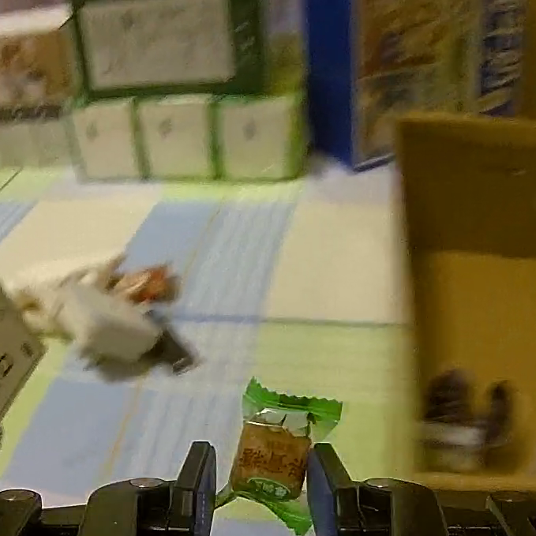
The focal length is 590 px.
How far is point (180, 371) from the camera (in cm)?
41.9
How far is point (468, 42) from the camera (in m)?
0.593
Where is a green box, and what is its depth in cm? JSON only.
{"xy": [207, 20], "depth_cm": 51.8}
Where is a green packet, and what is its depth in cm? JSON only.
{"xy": [282, 426], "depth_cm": 15.1}
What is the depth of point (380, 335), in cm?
43.5
